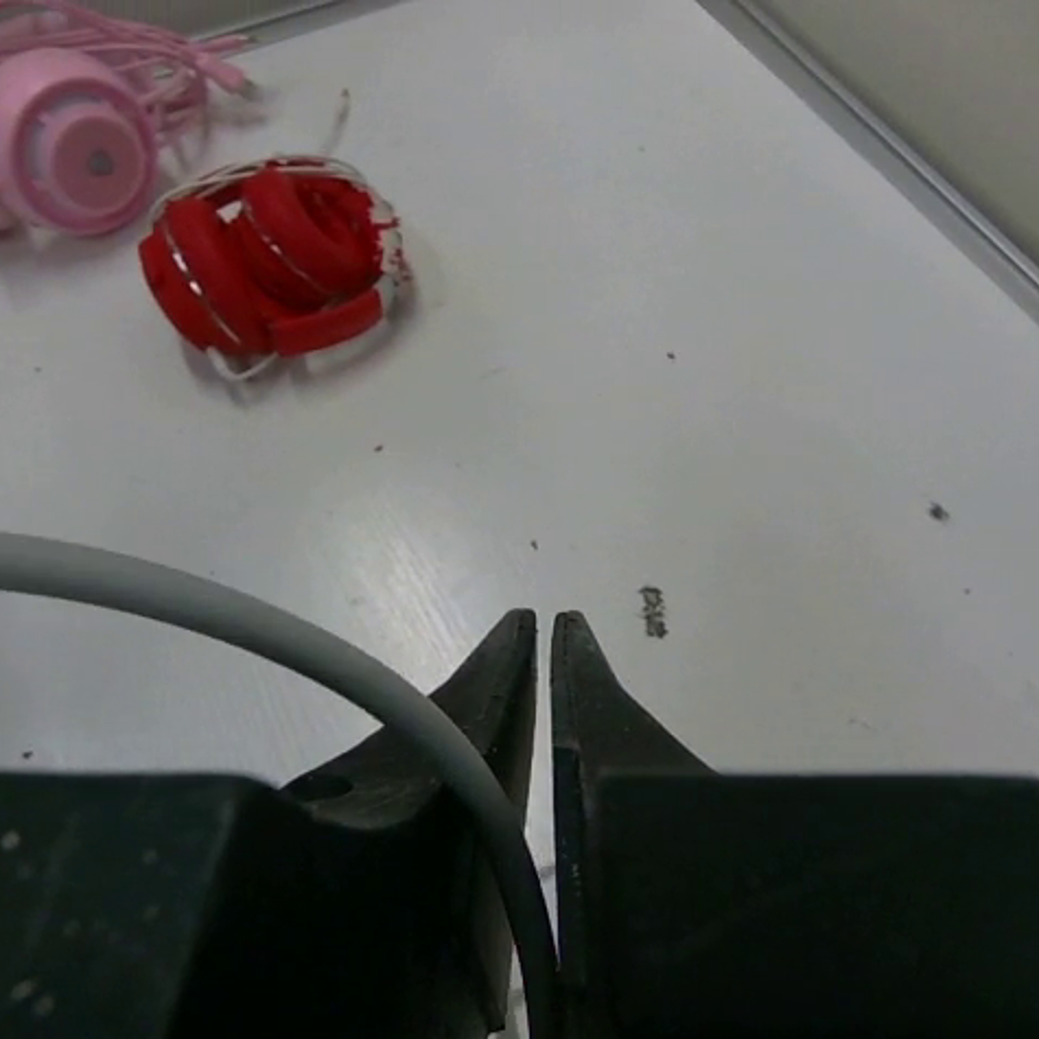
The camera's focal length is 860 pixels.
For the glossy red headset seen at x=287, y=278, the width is 145 mm.
